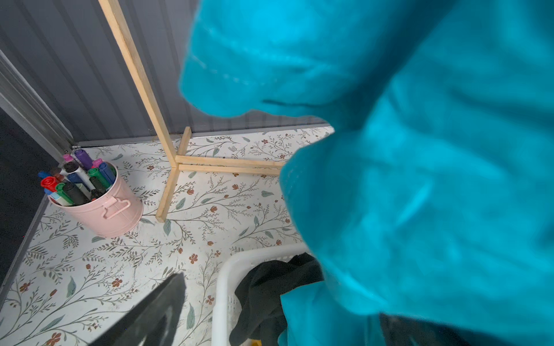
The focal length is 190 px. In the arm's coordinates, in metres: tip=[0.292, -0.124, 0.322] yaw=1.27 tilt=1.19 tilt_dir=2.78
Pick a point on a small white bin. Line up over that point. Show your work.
Small white bin: pixel (243, 261)
Going straight down, the gripper lands at: (254, 324)
Error right in the image ≈ -0.022 m
Error up in the image ≈ 0.074 m
Image right, in the arm's axes = (cos(yaw), sin(yaw)) = (cos(1.27), sin(1.27)) = (0.296, 0.955)
Image up, in the arm's axes = (-sin(yaw), cos(yaw)) = (-0.955, 0.296)
Move = error right * image right + error up * image up = -0.022 * (0.296, 0.955) + 0.074 * (-0.955, 0.296) = (-0.077, 0.001) m
Goal = tip + move = (0.292, -0.124) + (-0.077, 0.001) = (0.215, -0.123) m
Length of the move = sqrt((-0.077)^2 + 0.001^2) = 0.077 m
Lined up before moving (within 0.02 m)? 0.077 >= 0.02, so no
